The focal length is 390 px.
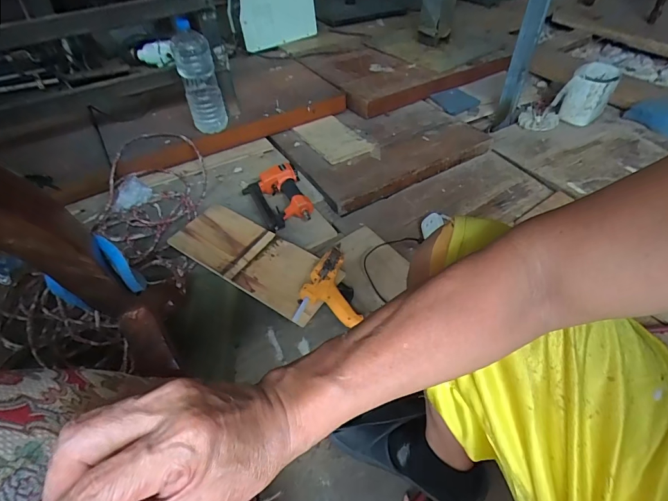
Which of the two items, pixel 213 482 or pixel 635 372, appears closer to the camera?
pixel 213 482

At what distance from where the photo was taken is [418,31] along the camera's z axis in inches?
69.65

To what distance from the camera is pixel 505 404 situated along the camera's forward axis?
0.335 m

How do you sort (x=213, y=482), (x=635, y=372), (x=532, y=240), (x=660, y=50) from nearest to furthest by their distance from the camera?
(x=213, y=482) → (x=532, y=240) → (x=635, y=372) → (x=660, y=50)

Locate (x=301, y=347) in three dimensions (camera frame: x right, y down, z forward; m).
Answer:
(-0.066, 0.200, 0.805)

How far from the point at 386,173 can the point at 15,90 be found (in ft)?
5.578

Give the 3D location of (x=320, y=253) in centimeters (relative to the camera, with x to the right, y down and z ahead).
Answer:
(-3.3, 0.7, 96.2)

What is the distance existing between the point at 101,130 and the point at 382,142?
944 mm

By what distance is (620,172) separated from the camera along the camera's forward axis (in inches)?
45.90

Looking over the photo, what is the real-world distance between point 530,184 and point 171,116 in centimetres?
123.1

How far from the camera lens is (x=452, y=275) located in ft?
0.908

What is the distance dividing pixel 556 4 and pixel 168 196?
92.94 inches

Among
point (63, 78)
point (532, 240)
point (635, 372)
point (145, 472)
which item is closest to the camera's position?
point (145, 472)

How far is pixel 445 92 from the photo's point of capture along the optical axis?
1523 millimetres

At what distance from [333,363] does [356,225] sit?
0.789 meters

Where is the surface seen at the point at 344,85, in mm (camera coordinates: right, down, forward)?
(44, -645, 1493)

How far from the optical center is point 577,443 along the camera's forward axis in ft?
0.988

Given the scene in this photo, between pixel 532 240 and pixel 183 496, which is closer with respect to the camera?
pixel 183 496

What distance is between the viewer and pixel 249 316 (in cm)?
86.1

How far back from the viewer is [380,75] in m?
1.587

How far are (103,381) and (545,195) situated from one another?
1.148 m

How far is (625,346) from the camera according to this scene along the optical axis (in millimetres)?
330

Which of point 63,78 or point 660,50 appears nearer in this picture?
point 63,78
